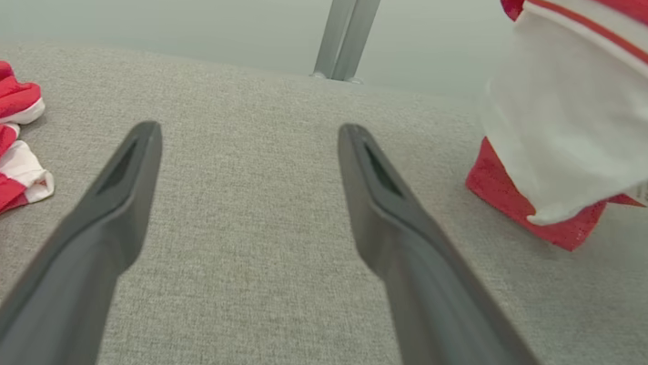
the point at <285, 38> vs the point at <275, 195>, which is further away -> the point at <285, 38>
what is distance of the point at <461, 126> to the camera -> 442 mm
Let me know the depth of the point at <645, 256>. -> 350 mm
